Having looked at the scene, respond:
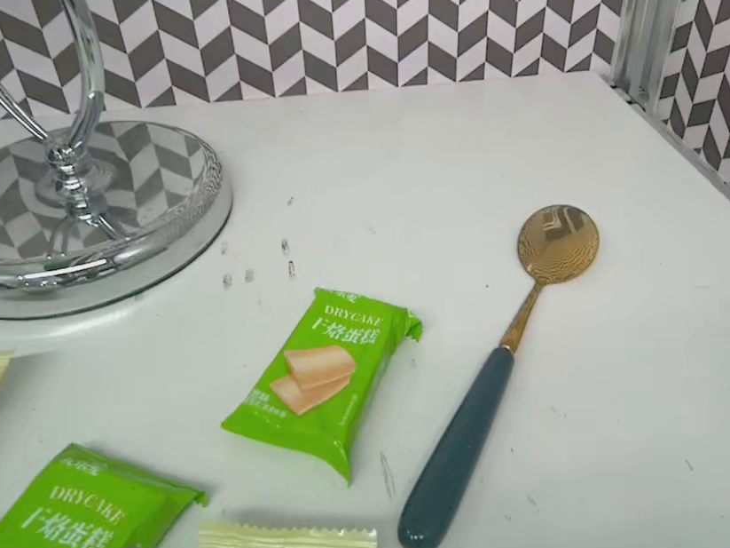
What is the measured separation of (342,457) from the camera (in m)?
0.221

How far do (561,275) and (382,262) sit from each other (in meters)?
0.088

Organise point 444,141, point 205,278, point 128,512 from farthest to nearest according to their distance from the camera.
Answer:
point 444,141, point 205,278, point 128,512

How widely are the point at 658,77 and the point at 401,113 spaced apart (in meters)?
0.246

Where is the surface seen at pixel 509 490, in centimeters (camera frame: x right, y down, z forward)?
(5.2, 7.1, 22.1)

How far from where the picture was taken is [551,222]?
308 millimetres

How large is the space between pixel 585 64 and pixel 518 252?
29.0 cm

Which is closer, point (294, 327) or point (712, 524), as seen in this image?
point (712, 524)

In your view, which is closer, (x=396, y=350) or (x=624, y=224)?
(x=396, y=350)

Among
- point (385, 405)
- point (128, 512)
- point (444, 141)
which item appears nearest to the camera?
point (128, 512)

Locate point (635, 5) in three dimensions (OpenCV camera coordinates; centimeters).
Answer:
(22.7, -21.0, 47.6)

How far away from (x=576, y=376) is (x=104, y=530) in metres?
0.185

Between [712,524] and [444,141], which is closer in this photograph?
[712,524]

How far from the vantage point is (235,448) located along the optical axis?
0.234 meters

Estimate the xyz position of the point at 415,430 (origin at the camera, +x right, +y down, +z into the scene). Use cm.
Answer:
(2.0, 5.6, 24.0)

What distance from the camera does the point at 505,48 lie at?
487mm

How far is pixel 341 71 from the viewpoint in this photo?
0.473 m

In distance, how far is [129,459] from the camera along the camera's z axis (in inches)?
9.09

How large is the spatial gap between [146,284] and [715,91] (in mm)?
424

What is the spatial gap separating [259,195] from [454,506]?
0.205m

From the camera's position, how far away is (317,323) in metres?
0.269

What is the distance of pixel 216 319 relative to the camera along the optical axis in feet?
0.912

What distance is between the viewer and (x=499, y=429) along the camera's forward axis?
237mm
